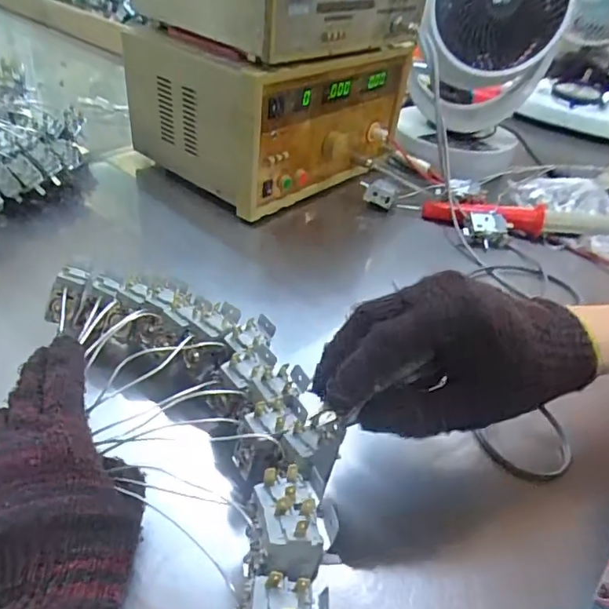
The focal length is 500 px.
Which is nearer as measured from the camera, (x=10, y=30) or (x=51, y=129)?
(x=51, y=129)

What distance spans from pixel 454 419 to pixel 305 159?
45.2 cm

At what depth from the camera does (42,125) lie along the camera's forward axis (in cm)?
65.5

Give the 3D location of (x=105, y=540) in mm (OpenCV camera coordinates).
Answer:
(-105, 125, 259)

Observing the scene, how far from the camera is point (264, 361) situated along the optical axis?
0.369 metres

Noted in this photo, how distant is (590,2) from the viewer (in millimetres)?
976

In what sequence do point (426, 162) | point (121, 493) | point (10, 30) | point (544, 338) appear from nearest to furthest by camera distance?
point (121, 493) → point (544, 338) → point (426, 162) → point (10, 30)

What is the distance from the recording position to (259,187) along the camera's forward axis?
61.1 cm

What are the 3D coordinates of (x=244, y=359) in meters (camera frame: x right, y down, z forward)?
(-0.043, 0.039, 0.355)

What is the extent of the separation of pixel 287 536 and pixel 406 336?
12.1 cm

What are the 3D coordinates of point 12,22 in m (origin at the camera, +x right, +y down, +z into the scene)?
(-0.813, -0.783, 1.372)

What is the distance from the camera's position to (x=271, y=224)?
643 mm

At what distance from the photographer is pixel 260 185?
2.007 ft

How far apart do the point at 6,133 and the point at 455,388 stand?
59.2cm

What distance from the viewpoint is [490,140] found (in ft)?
2.728

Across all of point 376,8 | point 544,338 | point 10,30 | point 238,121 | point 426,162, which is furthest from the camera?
point 10,30

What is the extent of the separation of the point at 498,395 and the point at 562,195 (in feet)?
1.749

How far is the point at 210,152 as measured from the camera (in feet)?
1.987

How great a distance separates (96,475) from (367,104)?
61.7cm

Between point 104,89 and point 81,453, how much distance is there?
1.299m

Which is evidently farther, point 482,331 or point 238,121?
point 238,121

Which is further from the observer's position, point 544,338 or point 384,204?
point 384,204

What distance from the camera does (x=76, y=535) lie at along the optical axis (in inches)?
9.85
